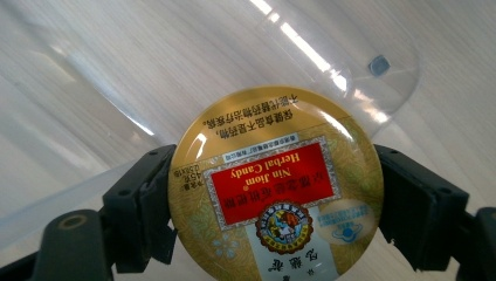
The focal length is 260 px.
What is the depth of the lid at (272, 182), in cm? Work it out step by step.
Physical size ≈ 6.4 cm
Edge pixels: (169, 182), (381, 182)
Size in the image = 381 - 169 = 212 px
Distance from the camera = focal length · physical size / size in the image = 260 · 6.4 / 212 = 7.8 cm
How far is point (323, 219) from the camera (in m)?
0.076
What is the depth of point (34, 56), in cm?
13.6
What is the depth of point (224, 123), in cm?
7.6
